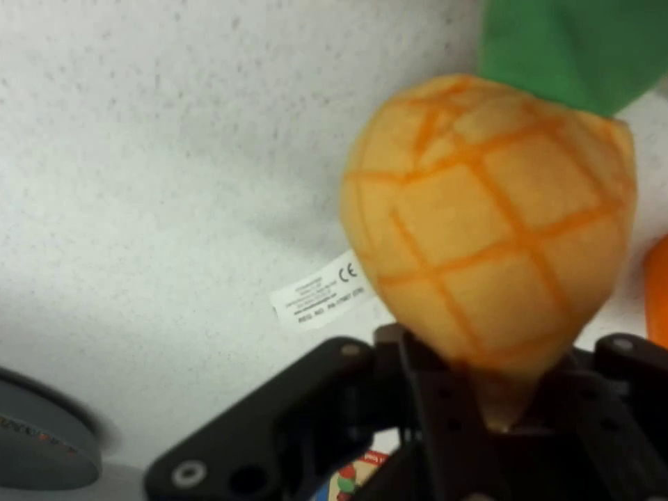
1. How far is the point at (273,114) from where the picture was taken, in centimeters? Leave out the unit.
19.0
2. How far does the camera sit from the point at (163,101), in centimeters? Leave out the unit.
18.9
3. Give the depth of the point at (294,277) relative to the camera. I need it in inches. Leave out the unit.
10.5
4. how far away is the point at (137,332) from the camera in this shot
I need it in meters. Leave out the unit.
0.323
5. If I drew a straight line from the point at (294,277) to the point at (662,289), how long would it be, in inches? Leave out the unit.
6.6
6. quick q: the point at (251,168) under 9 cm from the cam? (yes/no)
no
